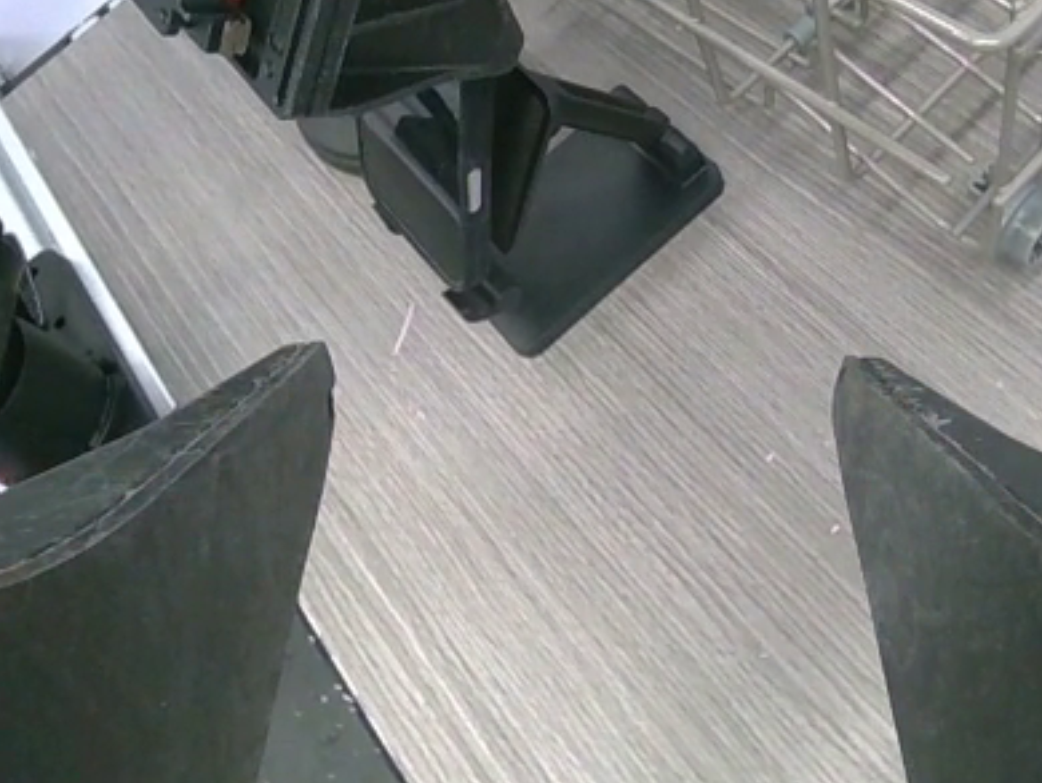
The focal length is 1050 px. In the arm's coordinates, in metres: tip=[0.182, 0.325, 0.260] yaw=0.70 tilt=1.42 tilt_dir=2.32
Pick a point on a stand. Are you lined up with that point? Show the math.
Stand: pixel (514, 207)
Where the gripper would land if lowered vertically: (800, 667)
Gap right in the image: about -0.071 m
Gap up in the image: about 0.136 m
Image right, in the arm's axes = (cos(yaw), sin(yaw)) = (cos(0.70), sin(0.70)) = (0.765, 0.644)
Image up, in the arm's axes = (-sin(yaw), cos(yaw)) = (-0.644, 0.765)
Move = gap right * image right + gap up * image up = -0.071 * (0.765, 0.644) + 0.136 * (-0.644, 0.765) = (-0.142, 0.058) m
Target = tip + move = (0.182, 0.325) + (-0.142, 0.058) = (0.040, 0.383) m
Length of the move = sqrt((-0.142)^2 + 0.058^2) = 0.153 m
Lined up (within 0.02 m)? 0.153 >= 0.02, so no
